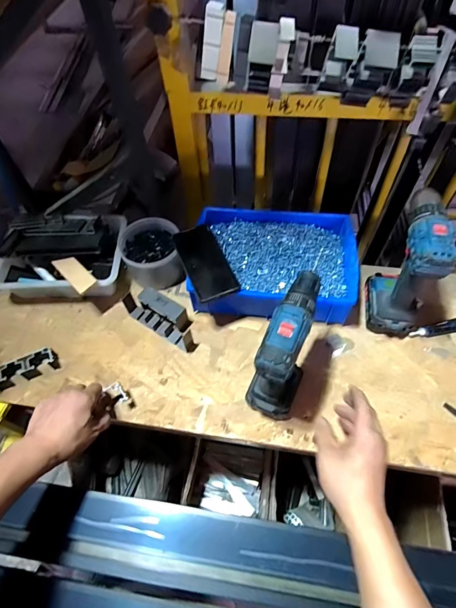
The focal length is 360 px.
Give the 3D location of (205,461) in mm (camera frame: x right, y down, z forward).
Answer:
(-65, 466, 1070)

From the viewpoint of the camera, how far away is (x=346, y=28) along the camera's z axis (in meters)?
0.518

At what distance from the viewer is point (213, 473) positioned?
1058 millimetres

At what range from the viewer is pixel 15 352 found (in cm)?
67.1

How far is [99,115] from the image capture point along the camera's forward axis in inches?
33.57

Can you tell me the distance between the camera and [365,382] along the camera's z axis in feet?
1.988

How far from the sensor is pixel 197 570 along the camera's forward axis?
49.3cm

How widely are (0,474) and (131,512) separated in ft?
0.670

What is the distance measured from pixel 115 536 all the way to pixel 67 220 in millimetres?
565

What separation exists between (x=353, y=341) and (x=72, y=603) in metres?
0.560

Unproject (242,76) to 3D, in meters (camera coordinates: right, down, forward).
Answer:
(0.024, -0.366, 0.583)

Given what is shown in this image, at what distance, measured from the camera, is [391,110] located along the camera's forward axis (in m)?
0.645

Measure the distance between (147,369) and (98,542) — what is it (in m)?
0.255

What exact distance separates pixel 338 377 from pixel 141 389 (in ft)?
1.093

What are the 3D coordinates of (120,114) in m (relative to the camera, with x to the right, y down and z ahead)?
(-0.164, -0.289, 0.552)

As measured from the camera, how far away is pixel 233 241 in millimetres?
691

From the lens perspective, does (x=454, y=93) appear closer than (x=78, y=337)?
Yes

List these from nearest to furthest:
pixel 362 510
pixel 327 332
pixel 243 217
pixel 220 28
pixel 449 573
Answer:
pixel 362 510, pixel 449 573, pixel 220 28, pixel 327 332, pixel 243 217

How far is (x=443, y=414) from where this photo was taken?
57.8cm

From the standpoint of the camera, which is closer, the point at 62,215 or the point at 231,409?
the point at 231,409

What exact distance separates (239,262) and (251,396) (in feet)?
0.796

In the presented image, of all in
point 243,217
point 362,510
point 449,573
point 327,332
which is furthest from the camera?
point 243,217

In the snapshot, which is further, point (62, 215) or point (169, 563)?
point (62, 215)
